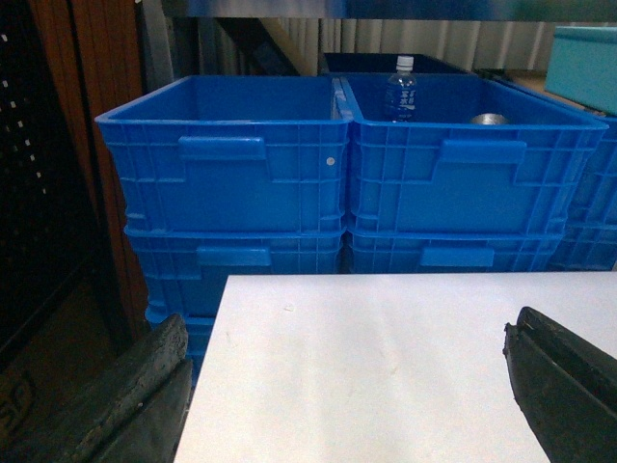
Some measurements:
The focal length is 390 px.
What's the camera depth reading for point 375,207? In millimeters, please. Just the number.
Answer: 533
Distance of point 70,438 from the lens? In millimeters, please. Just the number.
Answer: 65
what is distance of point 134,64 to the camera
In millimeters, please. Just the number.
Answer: 796
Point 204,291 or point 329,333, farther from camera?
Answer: point 204,291
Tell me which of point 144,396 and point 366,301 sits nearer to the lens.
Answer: point 144,396
